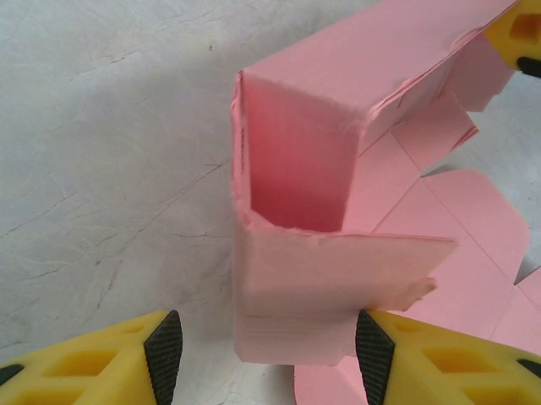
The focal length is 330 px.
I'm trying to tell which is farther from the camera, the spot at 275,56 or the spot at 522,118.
The spot at 522,118
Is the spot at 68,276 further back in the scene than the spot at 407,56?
Yes
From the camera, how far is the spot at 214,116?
7.5 inches
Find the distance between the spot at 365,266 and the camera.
2.9 inches
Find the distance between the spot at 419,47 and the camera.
3.4 inches
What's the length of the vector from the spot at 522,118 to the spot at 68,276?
15.3 inches
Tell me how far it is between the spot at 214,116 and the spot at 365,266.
5.6 inches
